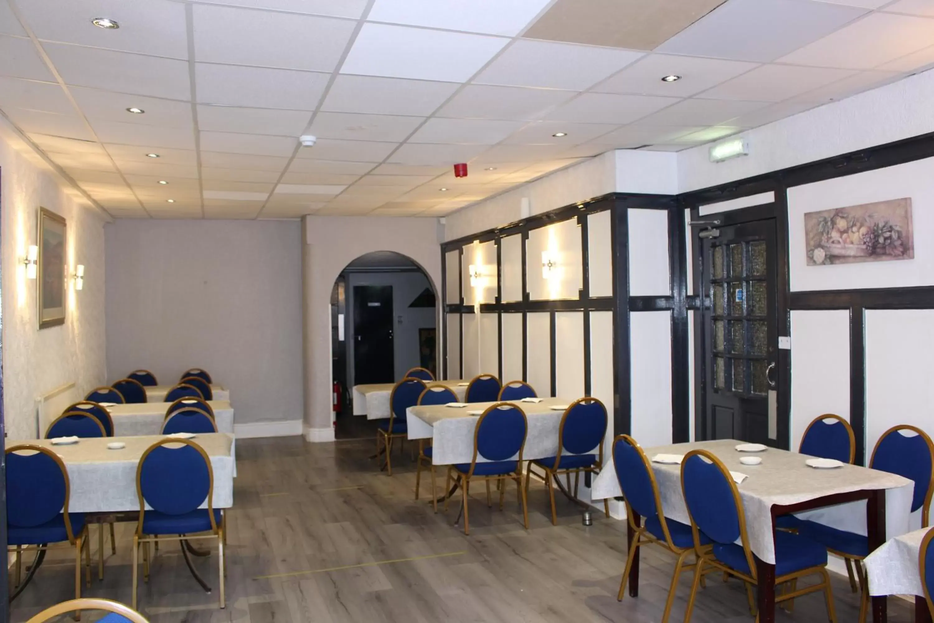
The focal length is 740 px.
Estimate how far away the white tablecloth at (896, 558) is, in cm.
284.0
